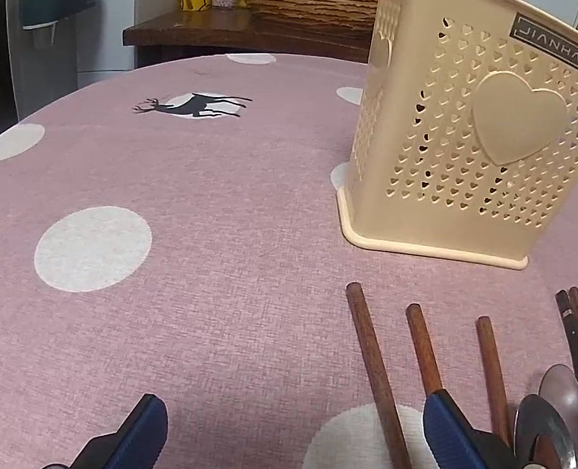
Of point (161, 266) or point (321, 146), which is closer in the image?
point (161, 266)

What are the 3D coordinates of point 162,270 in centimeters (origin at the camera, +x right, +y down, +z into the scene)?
(-6.3, 1.7, 18.7)

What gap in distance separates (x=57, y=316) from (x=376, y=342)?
14.8 centimetres

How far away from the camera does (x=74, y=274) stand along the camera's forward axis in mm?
177

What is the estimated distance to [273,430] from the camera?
131 millimetres

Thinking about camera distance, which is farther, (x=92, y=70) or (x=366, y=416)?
(x=92, y=70)

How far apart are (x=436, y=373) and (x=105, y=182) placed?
23.0 cm

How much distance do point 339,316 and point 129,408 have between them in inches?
4.05

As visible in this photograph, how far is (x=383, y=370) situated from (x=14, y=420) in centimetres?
15.8

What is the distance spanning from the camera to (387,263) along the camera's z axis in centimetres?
21.2

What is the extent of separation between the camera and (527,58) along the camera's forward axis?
13.8 centimetres

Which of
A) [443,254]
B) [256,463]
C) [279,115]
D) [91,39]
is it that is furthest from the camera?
[91,39]

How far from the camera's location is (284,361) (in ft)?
0.51

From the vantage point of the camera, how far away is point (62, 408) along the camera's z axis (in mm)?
123

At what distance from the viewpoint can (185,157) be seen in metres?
0.27

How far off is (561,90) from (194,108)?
299 millimetres

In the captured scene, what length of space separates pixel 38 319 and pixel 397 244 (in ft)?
0.64

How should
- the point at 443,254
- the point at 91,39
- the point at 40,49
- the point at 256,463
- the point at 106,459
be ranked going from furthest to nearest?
1. the point at 91,39
2. the point at 40,49
3. the point at 443,254
4. the point at 256,463
5. the point at 106,459

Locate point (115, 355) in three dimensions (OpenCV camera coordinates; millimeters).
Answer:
(-73, 49, 145)

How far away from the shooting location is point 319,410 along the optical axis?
0.14 m

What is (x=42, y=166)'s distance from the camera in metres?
0.25

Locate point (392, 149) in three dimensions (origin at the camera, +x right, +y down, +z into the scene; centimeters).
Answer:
(4.9, -4.2, 17.9)

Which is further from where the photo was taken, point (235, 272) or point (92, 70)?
point (92, 70)
